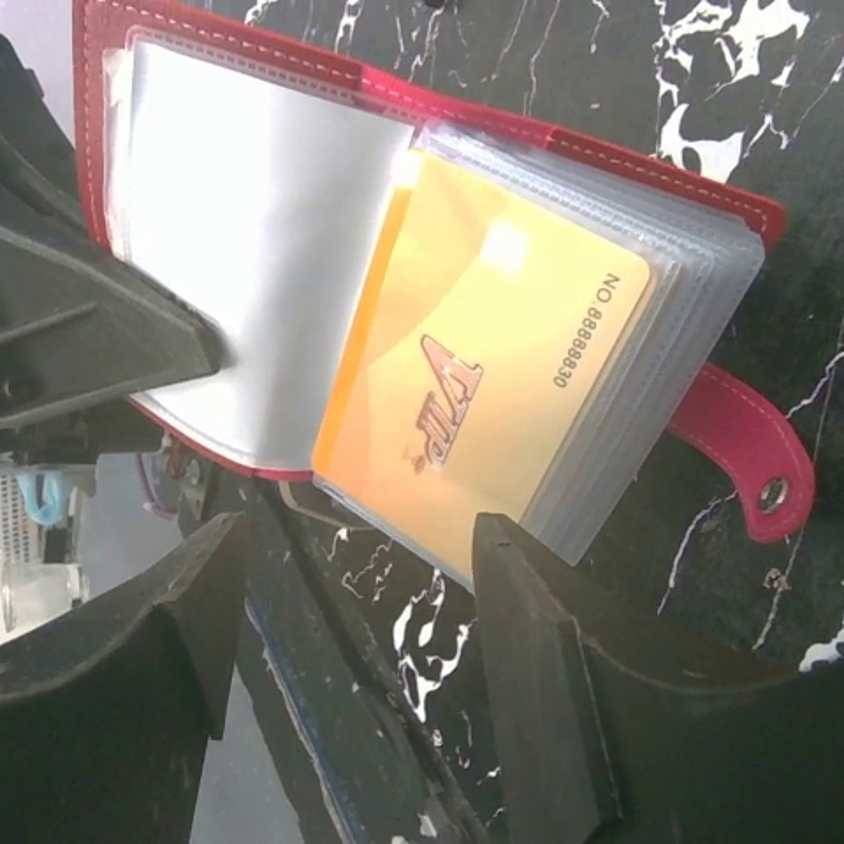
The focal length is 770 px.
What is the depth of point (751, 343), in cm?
19.1
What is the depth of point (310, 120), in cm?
15.4
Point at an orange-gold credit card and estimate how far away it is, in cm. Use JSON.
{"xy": [505, 294], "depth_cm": 15.1}
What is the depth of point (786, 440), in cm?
16.7
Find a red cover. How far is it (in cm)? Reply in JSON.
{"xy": [727, 422], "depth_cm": 17.3}
